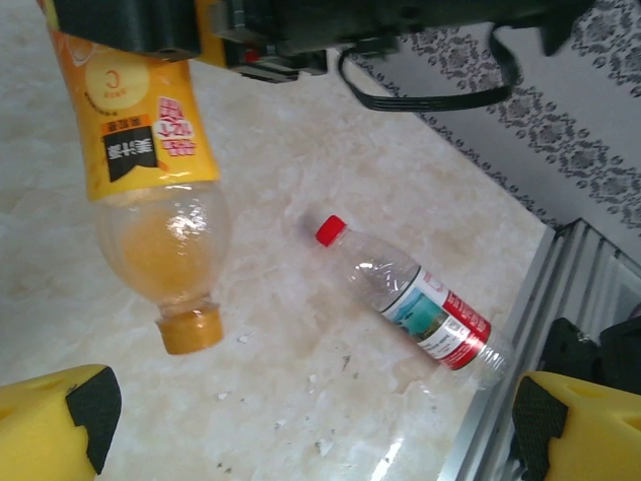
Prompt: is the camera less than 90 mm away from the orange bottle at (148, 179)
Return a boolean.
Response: false

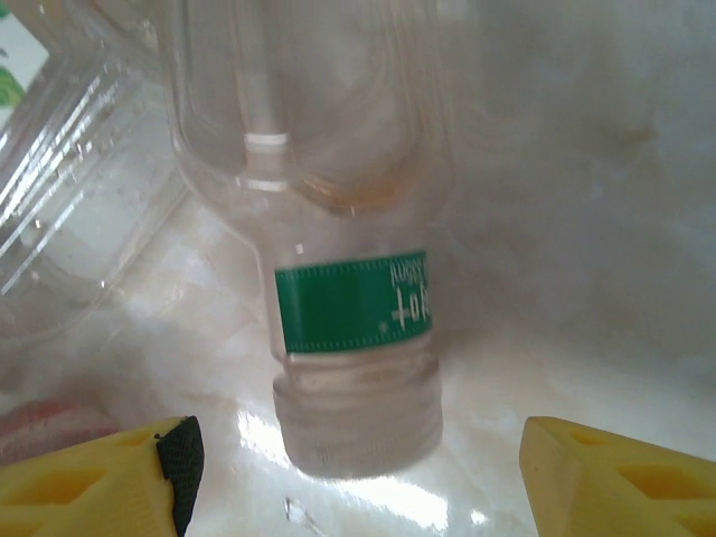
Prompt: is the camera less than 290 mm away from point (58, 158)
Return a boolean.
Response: true

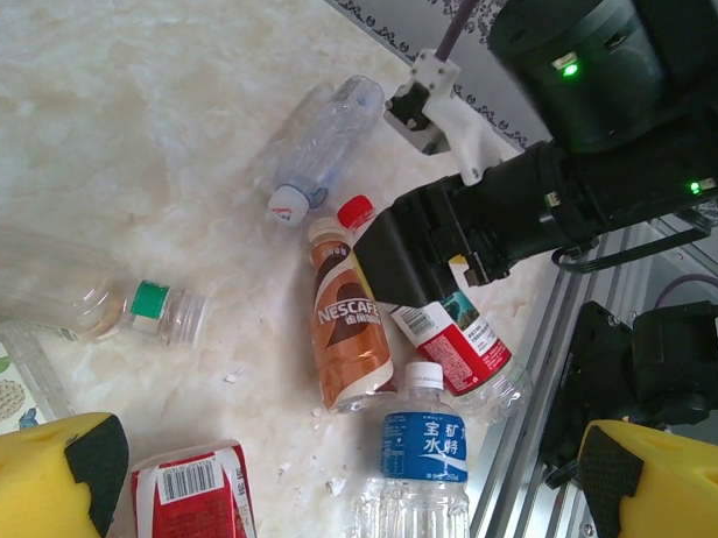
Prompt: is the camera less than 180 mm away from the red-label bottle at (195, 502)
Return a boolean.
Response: false

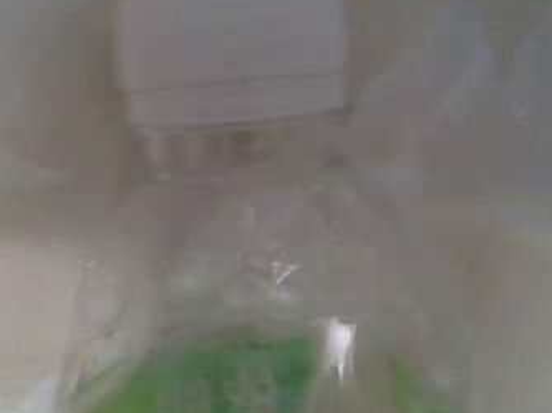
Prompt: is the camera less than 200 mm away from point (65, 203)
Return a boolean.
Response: true

